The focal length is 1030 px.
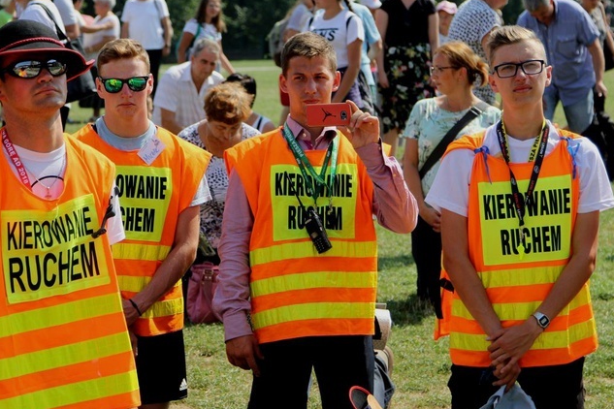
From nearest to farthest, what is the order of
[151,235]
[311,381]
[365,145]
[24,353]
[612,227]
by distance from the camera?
[24,353] → [365,145] → [151,235] → [311,381] → [612,227]

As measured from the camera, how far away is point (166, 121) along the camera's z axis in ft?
29.2

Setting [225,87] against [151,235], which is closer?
[151,235]

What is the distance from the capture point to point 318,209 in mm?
4215

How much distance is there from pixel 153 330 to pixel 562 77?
684 cm

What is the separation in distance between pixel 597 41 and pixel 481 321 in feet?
23.4

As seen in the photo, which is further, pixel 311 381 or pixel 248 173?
pixel 311 381

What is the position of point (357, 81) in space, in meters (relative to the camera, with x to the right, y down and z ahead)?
(0.47, -1.15, 9.62)

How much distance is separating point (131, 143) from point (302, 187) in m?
1.08

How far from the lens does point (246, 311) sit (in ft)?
13.8

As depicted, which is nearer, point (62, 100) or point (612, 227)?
point (62, 100)

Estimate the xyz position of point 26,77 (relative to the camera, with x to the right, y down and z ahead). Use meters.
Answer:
(-0.93, -0.42, 3.40)

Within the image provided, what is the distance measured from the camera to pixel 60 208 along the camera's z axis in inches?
136

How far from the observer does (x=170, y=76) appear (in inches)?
346

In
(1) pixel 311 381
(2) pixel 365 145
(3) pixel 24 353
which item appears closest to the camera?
(3) pixel 24 353

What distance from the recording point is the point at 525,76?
13.5 ft

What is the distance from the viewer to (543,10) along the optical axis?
33.4 feet

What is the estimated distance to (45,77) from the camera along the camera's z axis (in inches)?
135

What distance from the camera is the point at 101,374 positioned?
138 inches

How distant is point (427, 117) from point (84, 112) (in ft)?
49.3

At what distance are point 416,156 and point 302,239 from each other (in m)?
2.86

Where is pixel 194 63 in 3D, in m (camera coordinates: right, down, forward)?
(-0.96, -1.20, 8.77)

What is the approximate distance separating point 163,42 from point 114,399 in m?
14.4
